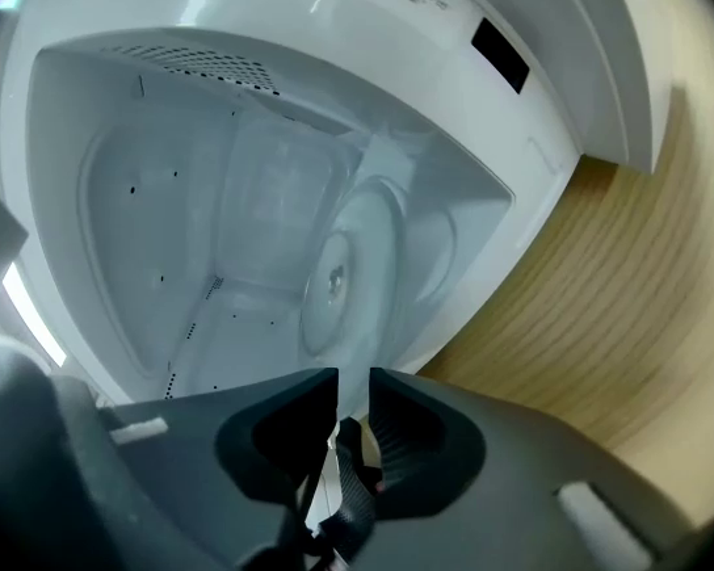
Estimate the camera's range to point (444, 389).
0.07 m.
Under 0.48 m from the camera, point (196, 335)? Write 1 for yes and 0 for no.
1
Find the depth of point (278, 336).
Depth: 0.30 m.
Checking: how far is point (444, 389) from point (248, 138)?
0.30 m or so.
